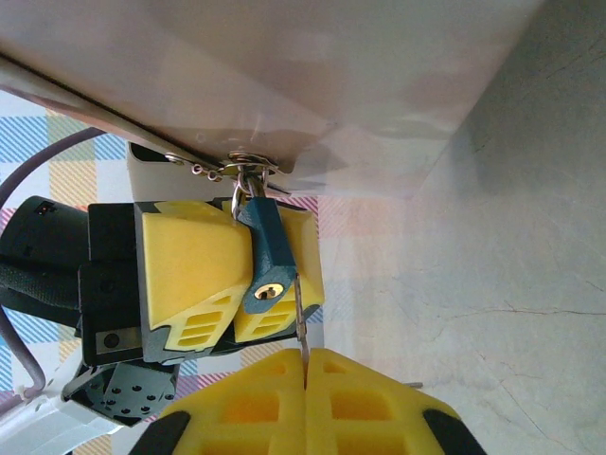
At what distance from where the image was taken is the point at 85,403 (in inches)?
10.10

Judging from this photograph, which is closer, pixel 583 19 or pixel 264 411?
pixel 264 411

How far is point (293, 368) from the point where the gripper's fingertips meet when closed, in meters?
0.015

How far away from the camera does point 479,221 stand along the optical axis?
7.54 inches

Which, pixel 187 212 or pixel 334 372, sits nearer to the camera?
pixel 334 372

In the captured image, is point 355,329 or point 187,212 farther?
point 355,329

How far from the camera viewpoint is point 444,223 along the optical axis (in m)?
0.227

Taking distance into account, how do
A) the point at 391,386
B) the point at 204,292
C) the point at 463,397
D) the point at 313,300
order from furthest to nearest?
the point at 463,397 → the point at 313,300 → the point at 204,292 → the point at 391,386

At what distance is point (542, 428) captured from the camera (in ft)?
0.506

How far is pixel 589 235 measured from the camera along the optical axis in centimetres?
12.8

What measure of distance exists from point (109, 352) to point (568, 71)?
0.206 metres

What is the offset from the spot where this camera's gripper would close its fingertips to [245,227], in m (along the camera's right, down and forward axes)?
(-0.015, -0.035, 0.006)

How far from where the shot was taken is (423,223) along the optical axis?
25.6 centimetres

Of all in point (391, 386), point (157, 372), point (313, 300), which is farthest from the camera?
point (157, 372)

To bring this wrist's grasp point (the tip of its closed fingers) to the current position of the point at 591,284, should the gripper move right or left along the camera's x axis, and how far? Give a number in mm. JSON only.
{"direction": "right", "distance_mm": 100}

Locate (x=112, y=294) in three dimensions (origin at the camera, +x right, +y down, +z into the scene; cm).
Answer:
(-7.5, 2.6, 15.0)

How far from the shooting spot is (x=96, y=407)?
0.258m

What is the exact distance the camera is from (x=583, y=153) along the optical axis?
0.128m

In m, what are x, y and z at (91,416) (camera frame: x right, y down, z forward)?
(-0.147, 0.133, 0.262)

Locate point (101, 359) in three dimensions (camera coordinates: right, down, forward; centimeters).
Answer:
(-8.1, 5.4, 15.1)

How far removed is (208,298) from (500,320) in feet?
0.485

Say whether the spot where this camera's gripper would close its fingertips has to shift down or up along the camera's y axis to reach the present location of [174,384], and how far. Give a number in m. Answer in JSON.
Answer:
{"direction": "down", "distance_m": 0.072}

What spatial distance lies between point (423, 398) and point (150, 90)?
0.262ft

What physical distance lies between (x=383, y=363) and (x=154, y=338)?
29.0cm

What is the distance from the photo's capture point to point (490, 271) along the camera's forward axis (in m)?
0.185

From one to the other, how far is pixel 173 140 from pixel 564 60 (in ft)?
0.462

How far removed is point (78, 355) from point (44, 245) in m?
0.126
